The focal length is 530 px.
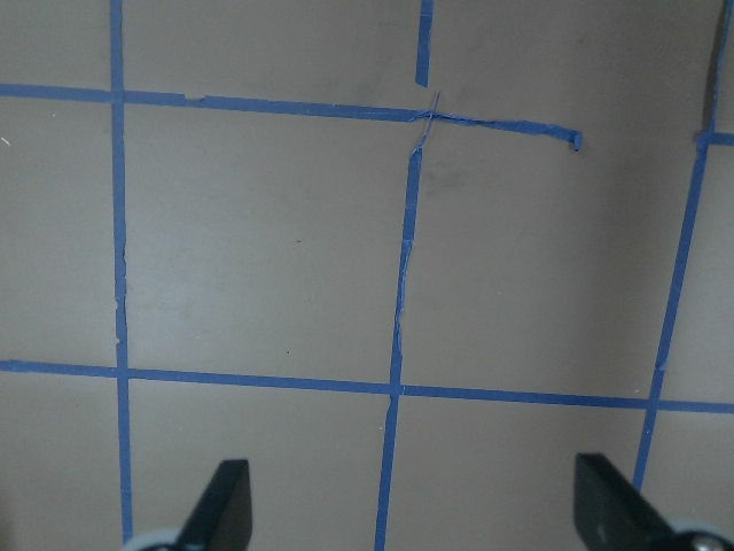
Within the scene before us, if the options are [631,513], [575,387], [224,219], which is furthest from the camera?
[575,387]

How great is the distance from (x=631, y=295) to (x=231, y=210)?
1.151 ft

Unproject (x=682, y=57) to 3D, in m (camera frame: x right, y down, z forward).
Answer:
(0.250, -0.174, 0.420)

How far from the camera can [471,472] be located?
1.633 ft

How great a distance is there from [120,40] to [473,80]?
279 millimetres

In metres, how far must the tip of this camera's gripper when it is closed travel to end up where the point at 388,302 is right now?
0.304

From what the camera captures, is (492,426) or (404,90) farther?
(492,426)

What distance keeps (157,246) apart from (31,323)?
0.135 meters

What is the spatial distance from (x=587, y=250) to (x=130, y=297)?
395 millimetres

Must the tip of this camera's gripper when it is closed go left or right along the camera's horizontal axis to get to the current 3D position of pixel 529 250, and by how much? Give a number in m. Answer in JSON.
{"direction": "right", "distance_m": 0.124}

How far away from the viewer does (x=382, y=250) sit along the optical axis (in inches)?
17.81

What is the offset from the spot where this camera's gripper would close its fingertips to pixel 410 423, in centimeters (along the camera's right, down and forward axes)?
(2.6, 7.5, 32.6)

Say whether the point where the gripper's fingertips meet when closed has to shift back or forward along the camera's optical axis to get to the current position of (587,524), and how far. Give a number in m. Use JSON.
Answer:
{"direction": "back", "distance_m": 0.024}

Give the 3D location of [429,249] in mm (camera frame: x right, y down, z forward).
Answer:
(52, -24, 452)

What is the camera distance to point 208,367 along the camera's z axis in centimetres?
47.4

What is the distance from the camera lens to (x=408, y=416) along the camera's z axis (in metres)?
0.485

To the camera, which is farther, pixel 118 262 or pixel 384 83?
pixel 118 262

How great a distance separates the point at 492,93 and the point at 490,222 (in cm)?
10.3

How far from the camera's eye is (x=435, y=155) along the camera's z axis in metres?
0.436

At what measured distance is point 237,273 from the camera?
0.456m

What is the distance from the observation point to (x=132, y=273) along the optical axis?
0.456m

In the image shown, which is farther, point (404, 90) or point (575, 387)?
point (575, 387)

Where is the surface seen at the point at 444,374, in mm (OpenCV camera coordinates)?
(68, 87, 477)

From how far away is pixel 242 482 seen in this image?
13.7 cm

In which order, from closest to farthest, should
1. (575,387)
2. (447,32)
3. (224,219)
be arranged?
(447,32)
(224,219)
(575,387)

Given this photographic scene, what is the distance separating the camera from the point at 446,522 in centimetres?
50.9

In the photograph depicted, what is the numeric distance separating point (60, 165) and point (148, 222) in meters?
0.083
